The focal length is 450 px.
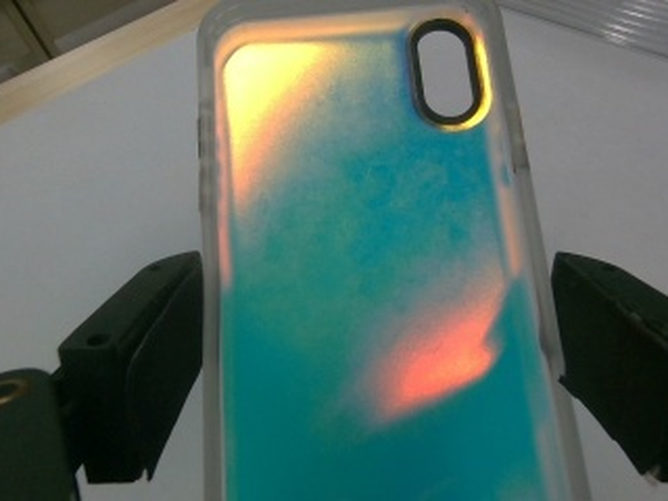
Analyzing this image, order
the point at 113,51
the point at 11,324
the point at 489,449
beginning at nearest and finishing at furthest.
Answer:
the point at 489,449 → the point at 11,324 → the point at 113,51

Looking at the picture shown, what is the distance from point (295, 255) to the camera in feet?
0.284

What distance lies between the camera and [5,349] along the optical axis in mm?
198

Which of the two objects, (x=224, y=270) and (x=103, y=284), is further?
(x=103, y=284)

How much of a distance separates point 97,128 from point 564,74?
29.5cm

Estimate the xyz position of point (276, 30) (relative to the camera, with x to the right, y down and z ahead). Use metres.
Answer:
(-0.012, -0.047, 0.096)

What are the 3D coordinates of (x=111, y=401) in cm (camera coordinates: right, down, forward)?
(-3.3, 2.2, 6.6)

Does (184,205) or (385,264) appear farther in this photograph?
(184,205)

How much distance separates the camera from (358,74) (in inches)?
3.72

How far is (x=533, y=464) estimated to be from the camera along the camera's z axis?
7.9 cm

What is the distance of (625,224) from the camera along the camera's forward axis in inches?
8.25

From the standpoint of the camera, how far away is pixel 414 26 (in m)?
0.097

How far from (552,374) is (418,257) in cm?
3.2

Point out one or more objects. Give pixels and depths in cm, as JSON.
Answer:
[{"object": "phone case", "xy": [370, 274], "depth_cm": 8.6}]

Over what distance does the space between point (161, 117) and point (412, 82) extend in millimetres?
235

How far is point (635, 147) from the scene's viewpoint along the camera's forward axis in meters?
0.237

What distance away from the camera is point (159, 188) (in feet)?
0.818

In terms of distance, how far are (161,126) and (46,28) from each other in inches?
50.56
